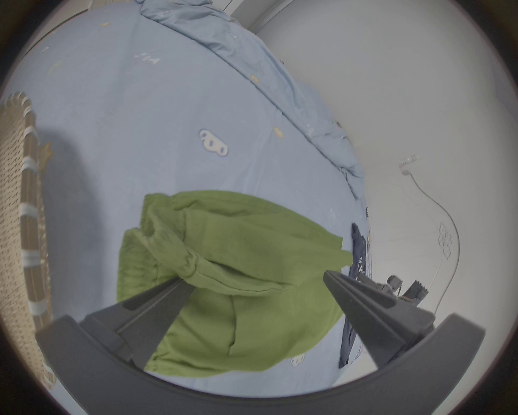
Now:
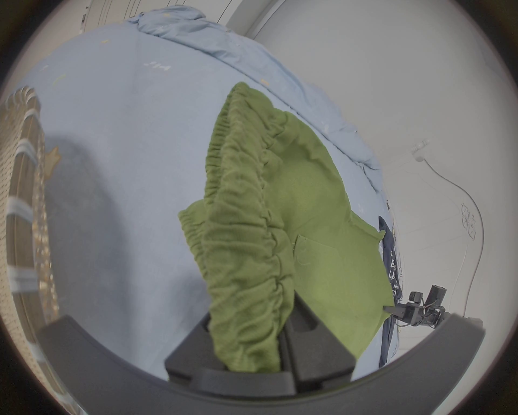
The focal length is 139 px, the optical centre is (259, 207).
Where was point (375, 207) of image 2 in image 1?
[351, 214]
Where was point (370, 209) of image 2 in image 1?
[344, 216]
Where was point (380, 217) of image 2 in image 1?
[353, 224]
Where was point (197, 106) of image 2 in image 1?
[175, 105]
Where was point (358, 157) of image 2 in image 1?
[342, 163]
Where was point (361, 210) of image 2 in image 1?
[333, 215]
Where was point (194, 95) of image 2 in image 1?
[175, 93]
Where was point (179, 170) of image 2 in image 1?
[148, 170]
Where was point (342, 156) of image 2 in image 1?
[324, 160]
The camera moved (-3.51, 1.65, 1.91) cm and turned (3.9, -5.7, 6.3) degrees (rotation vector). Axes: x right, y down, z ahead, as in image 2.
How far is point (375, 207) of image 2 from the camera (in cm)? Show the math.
In image 1: (351, 214)
Lens distortion: too large to triangulate
Depth ≈ 53.3 cm
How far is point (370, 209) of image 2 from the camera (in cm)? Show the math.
In image 1: (344, 216)
Lens distortion: too large to triangulate
Depth ≈ 45.6 cm
